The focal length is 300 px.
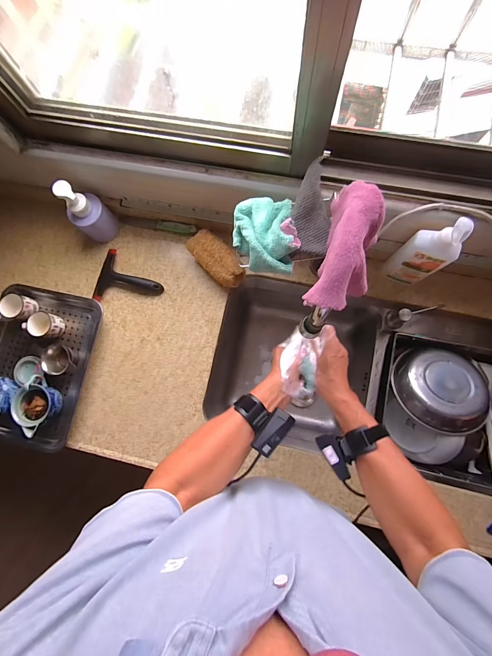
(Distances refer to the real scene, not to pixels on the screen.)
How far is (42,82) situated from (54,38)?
0.097 metres

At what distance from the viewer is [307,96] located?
403 mm

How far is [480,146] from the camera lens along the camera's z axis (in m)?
0.655

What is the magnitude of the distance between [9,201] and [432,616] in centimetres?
110.2

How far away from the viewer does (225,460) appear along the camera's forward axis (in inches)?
17.04

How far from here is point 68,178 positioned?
68.0cm

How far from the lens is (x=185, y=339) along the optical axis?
725 millimetres

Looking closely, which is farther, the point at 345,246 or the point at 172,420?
the point at 172,420

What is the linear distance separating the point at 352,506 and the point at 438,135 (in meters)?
0.838

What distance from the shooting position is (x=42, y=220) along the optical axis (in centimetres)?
78.6

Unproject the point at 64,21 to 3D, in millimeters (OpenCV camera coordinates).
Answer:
(-426, -718, 708)

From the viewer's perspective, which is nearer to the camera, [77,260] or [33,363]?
[33,363]

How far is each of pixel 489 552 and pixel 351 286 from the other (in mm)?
657

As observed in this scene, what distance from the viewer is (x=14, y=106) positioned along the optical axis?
1.812 ft

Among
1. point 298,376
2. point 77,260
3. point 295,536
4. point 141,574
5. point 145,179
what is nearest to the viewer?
point 141,574

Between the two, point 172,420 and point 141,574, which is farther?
point 172,420

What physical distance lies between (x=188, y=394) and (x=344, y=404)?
1.220 ft

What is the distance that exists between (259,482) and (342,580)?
22.0cm

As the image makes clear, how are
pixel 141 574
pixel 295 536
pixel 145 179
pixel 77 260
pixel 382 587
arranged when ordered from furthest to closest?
pixel 77 260
pixel 145 179
pixel 295 536
pixel 382 587
pixel 141 574

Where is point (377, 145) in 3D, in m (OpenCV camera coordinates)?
(0.323, -0.449, 0.743)

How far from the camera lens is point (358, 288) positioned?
41.1 cm

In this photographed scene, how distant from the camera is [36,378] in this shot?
0.674 meters

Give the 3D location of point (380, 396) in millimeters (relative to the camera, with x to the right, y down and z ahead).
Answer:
(314, 159, 702)
